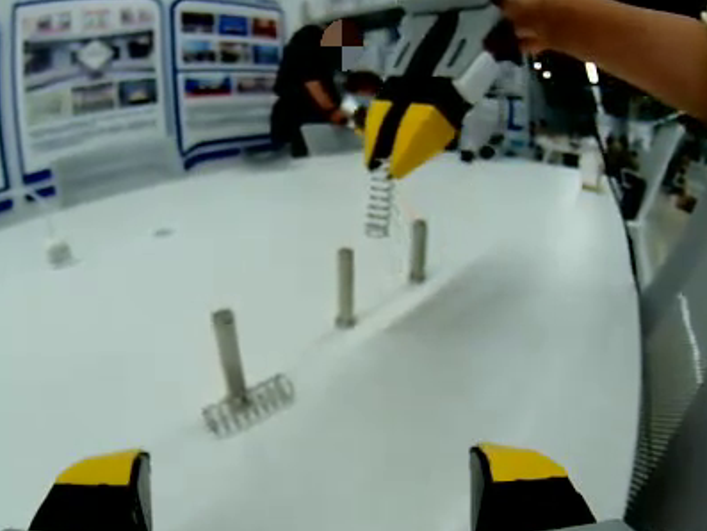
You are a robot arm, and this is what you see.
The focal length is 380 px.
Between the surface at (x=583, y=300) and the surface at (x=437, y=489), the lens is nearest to the surface at (x=437, y=489).
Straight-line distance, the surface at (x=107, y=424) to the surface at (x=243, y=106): 262.6 cm.
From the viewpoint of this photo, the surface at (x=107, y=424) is 16.9 cm away.
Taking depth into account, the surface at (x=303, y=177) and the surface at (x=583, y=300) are 80.2 cm apart.
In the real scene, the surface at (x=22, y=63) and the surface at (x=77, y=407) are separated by 219.5 cm, point to point.
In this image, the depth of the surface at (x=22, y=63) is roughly 119.3 cm.
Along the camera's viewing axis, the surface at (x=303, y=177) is 98.5 cm out.
